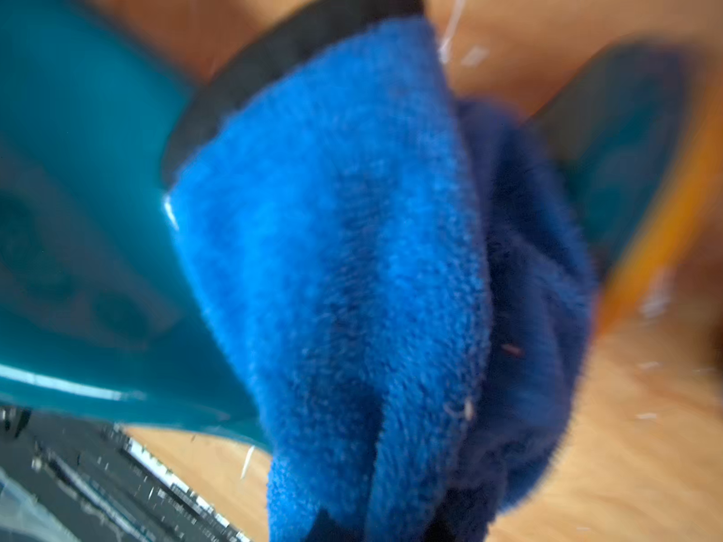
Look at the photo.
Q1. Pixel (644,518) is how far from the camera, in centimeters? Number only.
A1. 16.3

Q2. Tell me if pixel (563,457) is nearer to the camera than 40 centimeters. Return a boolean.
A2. true

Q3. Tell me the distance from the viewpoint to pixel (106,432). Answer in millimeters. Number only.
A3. 281

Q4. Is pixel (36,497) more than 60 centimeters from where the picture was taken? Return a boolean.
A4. false

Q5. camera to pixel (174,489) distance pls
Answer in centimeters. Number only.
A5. 26.5

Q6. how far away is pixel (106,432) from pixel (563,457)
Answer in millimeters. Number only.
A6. 358

